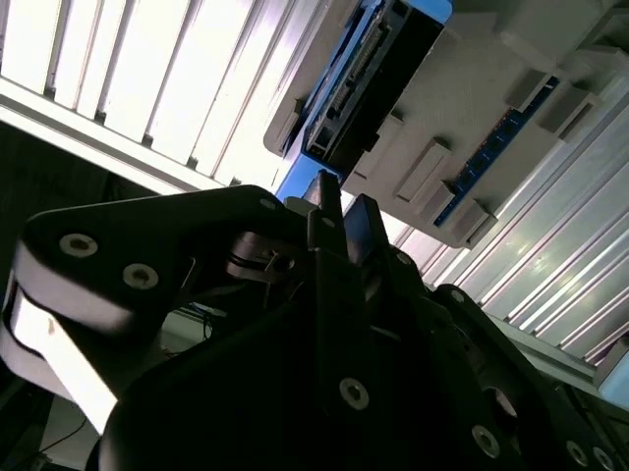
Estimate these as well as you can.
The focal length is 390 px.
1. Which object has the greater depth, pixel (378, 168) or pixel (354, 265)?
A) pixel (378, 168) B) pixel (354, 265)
A
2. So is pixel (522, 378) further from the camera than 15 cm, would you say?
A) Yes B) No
B
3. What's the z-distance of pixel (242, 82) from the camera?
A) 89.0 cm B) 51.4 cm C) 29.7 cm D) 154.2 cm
C
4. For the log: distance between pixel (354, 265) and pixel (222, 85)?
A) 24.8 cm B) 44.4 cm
A
